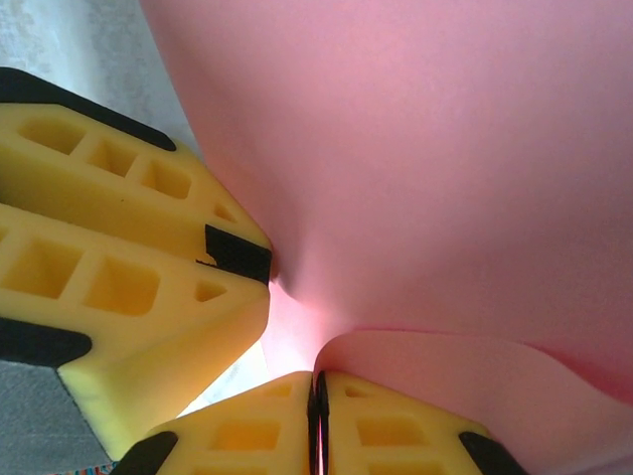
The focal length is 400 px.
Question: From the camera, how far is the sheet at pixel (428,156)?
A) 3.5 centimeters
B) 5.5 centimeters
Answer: B) 5.5 centimeters

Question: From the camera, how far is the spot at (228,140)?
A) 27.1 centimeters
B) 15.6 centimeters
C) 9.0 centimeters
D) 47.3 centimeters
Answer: C) 9.0 centimeters

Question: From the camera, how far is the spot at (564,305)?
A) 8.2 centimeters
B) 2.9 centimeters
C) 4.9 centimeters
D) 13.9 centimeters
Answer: C) 4.9 centimeters

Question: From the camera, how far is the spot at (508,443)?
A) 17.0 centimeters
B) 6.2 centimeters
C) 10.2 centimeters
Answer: B) 6.2 centimeters

